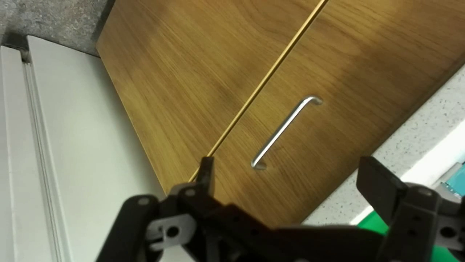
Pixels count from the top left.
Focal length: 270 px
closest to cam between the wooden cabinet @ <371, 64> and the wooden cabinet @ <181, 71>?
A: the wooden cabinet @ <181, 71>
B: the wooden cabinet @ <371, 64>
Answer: B
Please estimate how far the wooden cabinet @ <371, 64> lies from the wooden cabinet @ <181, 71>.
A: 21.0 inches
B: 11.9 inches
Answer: B
